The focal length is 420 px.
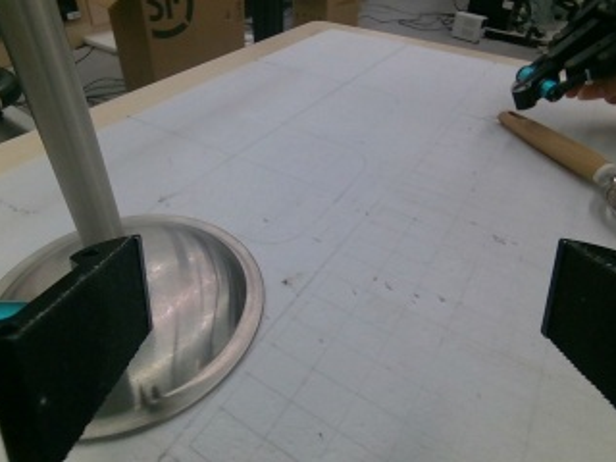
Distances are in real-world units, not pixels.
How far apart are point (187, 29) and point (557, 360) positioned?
74.95 inches

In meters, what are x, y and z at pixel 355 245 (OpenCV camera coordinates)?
(0.030, 0.009, 0.270)

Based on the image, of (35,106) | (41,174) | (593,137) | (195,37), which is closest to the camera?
(35,106)

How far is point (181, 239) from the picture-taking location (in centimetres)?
26.4

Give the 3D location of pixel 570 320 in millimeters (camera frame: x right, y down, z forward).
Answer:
(54, 18, 85)

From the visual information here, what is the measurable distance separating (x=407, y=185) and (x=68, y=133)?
0.238 meters

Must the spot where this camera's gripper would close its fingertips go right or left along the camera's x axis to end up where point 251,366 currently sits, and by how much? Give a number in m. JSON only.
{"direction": "left", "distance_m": 0.036}

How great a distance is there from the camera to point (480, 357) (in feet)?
0.686

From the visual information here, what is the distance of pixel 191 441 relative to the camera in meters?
0.171

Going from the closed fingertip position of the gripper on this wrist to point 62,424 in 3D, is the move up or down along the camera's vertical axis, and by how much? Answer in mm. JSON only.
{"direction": "down", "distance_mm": 22}

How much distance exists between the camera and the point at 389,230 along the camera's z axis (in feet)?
0.928

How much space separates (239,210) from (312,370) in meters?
0.132

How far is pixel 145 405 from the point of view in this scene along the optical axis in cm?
17.8

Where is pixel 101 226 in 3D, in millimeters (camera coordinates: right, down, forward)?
(-90, -2, 181)

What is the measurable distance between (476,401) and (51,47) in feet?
0.729

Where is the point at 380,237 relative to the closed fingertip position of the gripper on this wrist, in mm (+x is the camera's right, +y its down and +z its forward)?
(39, -3, 163)

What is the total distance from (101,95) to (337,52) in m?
1.772

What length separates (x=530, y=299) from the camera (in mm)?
241

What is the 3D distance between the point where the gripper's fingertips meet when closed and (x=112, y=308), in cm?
5.8

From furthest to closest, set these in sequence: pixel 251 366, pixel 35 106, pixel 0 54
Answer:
pixel 0 54 → pixel 251 366 → pixel 35 106

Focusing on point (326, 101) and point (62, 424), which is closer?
point (62, 424)

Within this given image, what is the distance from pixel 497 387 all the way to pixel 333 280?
0.327 feet

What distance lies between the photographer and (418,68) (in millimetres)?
536

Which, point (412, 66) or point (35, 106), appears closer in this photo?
point (35, 106)

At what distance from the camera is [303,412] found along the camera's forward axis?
183 millimetres

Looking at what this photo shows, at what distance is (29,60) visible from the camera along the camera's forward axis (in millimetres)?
140

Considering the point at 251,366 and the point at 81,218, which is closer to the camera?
the point at 81,218
